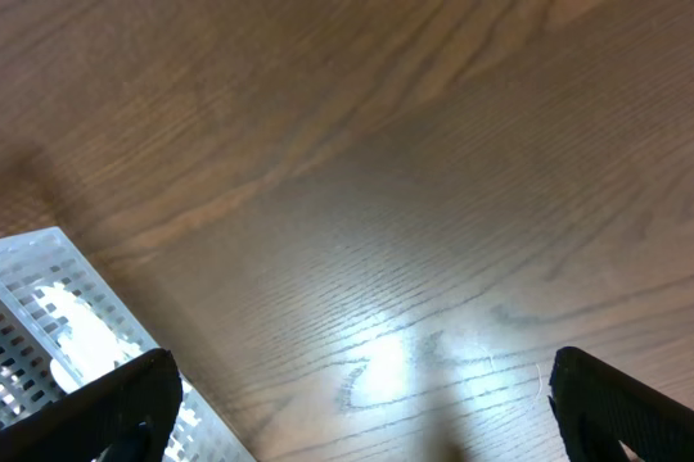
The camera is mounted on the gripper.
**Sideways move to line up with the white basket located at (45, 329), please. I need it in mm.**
235mm left

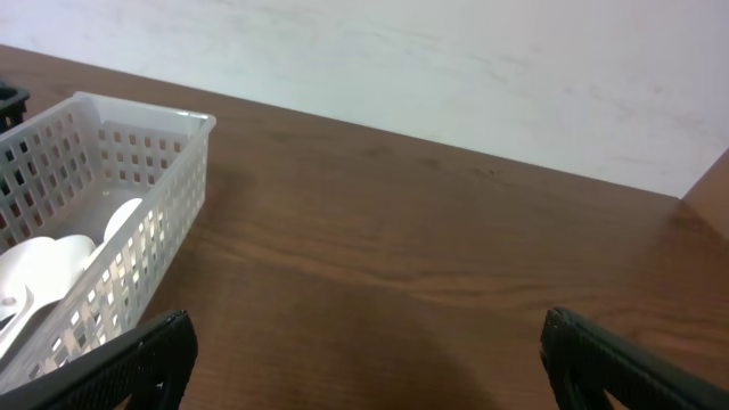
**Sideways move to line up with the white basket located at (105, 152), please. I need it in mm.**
239mm left

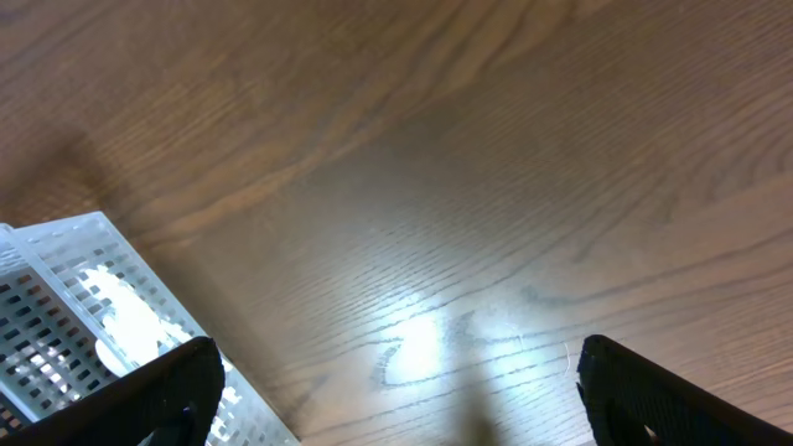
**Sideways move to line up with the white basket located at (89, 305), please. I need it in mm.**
238mm left

